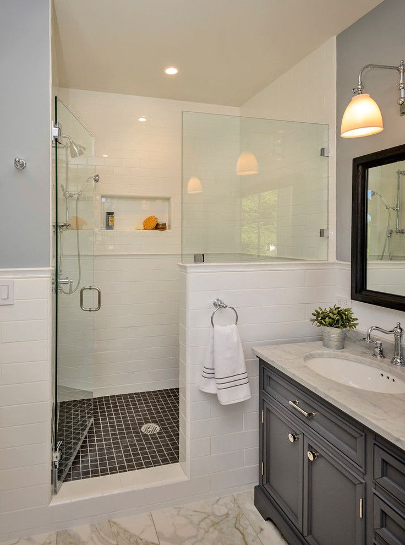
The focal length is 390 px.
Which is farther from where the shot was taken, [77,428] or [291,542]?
[77,428]

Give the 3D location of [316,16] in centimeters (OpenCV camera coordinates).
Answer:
(65, -145, 221)

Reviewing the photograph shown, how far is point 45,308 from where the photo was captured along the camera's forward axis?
1.97m

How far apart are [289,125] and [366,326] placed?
132cm

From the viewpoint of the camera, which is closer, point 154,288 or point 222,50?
point 222,50

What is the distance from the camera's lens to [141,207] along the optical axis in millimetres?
3693

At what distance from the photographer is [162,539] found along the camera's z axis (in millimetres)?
1940

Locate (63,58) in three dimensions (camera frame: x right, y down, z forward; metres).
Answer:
(-0.99, -1.52, 2.76)

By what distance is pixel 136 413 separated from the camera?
10.5ft

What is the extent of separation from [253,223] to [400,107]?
96 centimetres

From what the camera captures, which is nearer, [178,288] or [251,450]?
[251,450]

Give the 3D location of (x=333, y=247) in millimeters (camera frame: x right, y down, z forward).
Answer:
(841, -161, 2502)

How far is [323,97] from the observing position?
252cm

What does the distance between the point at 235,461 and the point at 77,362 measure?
3.84ft

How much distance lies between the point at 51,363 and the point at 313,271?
5.25 ft

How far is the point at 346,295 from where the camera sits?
7.83ft

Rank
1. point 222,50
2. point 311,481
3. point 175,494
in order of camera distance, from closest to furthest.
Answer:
point 311,481
point 175,494
point 222,50

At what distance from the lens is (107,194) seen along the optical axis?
11.4 feet

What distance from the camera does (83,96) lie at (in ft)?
11.0

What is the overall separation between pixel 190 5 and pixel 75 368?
7.37 ft

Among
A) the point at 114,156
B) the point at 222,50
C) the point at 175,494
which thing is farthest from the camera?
the point at 114,156

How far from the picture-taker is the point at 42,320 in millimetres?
1971

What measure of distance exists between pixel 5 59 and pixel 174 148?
1898mm
